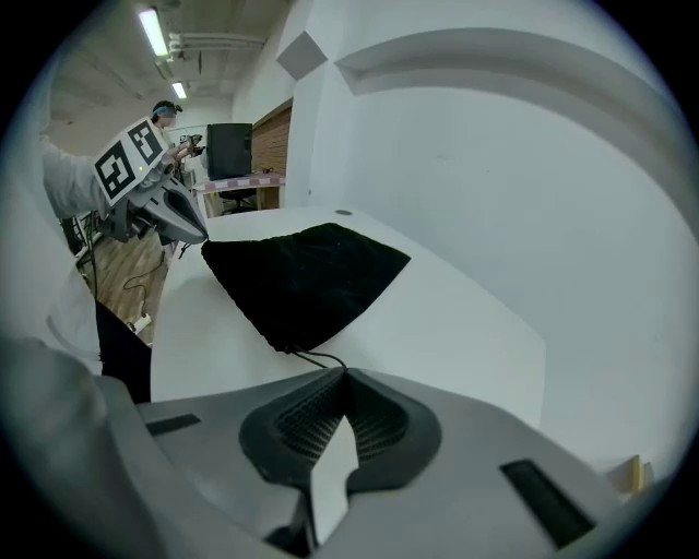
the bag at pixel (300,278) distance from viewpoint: 247mm
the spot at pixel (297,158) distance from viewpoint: 850mm
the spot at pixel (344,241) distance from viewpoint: 380mm
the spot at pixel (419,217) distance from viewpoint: 619mm
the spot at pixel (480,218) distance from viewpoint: 450mm
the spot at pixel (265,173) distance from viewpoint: 1464mm
